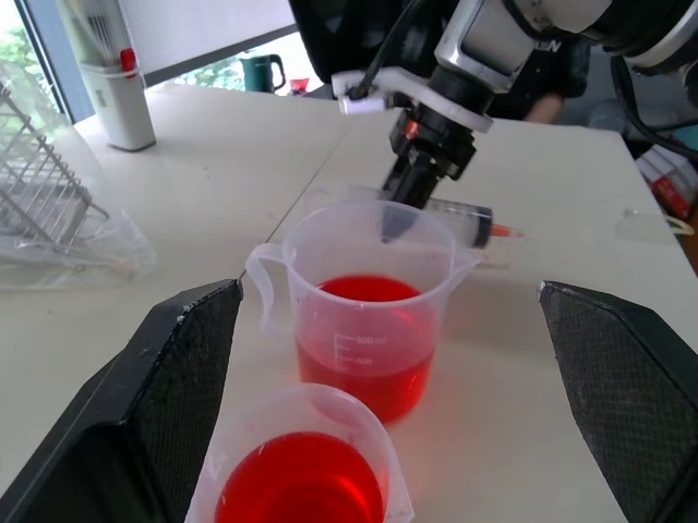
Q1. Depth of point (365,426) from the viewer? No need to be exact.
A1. About 18 cm from the camera.

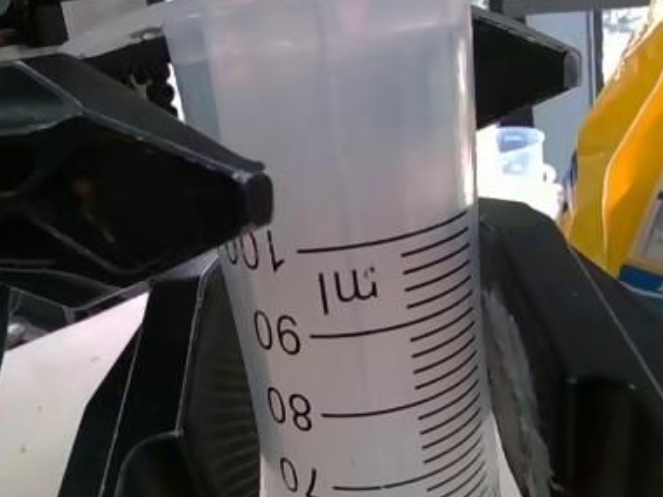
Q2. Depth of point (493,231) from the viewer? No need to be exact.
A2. About 8 cm from the camera.

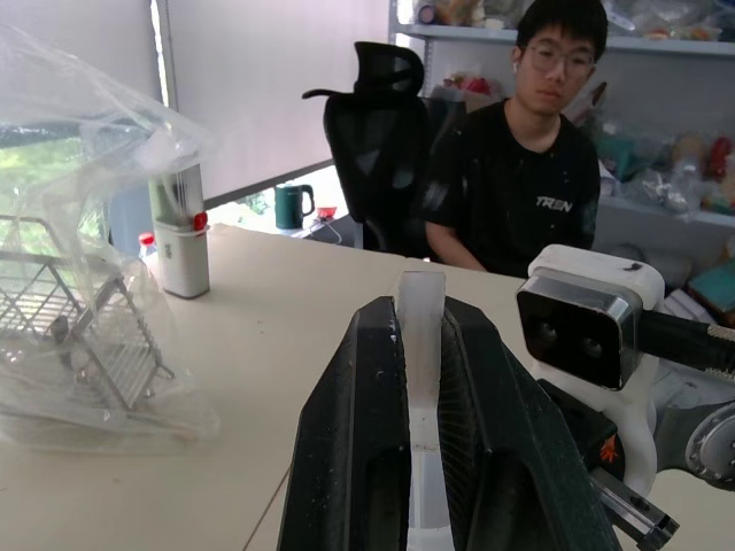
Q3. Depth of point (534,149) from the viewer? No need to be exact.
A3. About 98 cm from the camera.

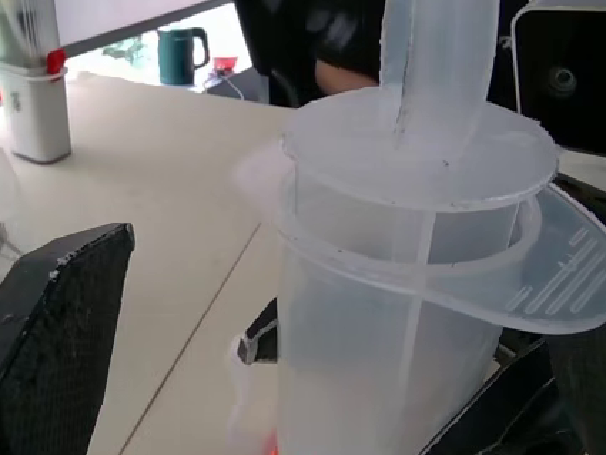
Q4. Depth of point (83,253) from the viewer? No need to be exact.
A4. About 8 cm from the camera.

